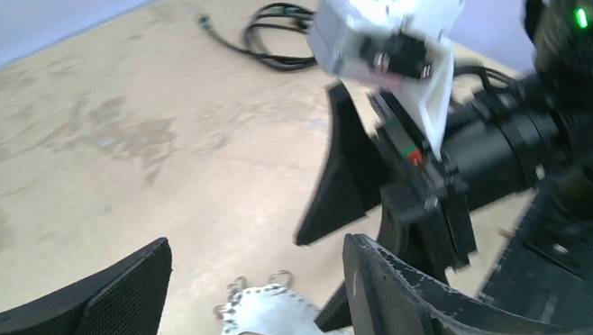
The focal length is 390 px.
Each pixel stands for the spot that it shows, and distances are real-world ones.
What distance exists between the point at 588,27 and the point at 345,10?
8.5 centimetres

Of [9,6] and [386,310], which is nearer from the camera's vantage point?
[386,310]

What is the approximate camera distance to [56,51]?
1.995ft

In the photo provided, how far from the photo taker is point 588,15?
137 millimetres

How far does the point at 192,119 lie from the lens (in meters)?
0.54

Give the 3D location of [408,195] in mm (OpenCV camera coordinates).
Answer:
(47, 12, 164)

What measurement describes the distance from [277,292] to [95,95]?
392 mm

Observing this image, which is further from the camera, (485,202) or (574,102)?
(485,202)

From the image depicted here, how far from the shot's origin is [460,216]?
0.591 feet

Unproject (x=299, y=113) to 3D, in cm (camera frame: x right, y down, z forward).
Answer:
(0.4, -7.7, 56.6)

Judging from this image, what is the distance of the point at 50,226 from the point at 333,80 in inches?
17.30

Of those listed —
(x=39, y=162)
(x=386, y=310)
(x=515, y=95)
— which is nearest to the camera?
(x=386, y=310)

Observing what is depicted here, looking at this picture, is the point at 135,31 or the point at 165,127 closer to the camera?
the point at 165,127

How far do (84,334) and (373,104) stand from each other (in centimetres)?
17.6

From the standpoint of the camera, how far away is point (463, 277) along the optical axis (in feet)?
1.41

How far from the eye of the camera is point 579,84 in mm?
159

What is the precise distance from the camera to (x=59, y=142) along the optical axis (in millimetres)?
494

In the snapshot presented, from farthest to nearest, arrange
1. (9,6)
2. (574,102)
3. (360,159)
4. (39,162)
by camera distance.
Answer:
(9,6), (39,162), (360,159), (574,102)

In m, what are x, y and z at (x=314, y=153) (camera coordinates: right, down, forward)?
(0.023, -0.018, 0.521)

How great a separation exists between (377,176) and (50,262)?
1.158 feet

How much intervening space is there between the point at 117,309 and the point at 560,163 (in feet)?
0.66

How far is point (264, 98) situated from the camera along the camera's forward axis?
580 millimetres

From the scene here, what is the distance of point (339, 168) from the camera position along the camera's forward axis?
0.810 ft
